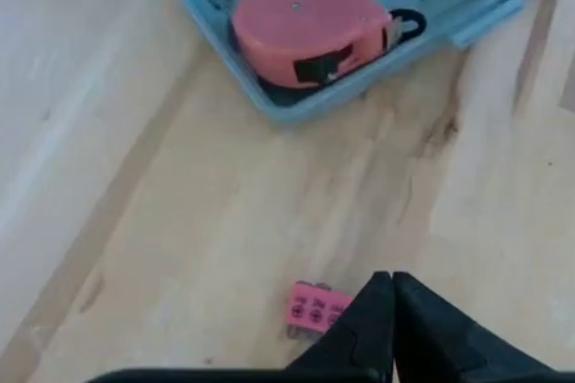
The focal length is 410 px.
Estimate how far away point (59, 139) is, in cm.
18.8
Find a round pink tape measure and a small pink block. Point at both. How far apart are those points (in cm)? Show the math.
Round pink tape measure: pixel (306, 34), depth ≈ 17.7 cm
Small pink block: pixel (315, 308), depth ≈ 17.1 cm
Gap across the image ≈ 11.9 cm
Depth gap = 17.7 − 17.1 = 0.6 cm
Total distance = √(gap across the image² + depth gap²) = √(11.9² + 0.6²) = 11.9 cm
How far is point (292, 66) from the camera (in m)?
0.179
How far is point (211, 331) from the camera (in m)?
0.173
